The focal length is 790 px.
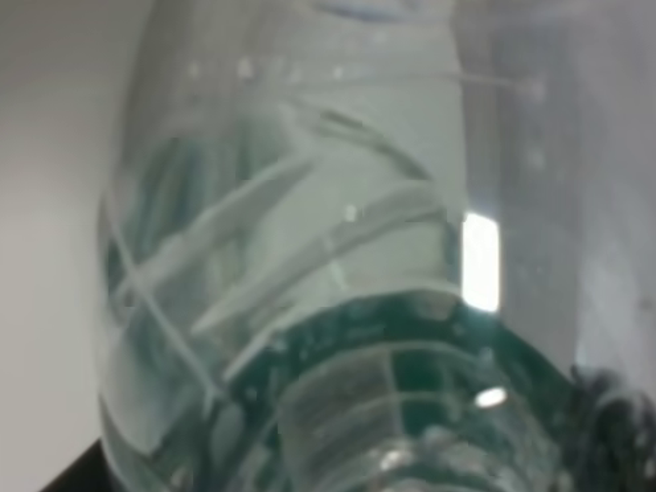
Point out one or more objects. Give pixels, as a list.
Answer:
- bottle (404, 257)

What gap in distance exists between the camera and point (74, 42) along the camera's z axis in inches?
8.45

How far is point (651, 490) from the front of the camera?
3.47 inches

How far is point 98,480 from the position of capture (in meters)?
0.088

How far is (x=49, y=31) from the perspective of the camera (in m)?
0.210
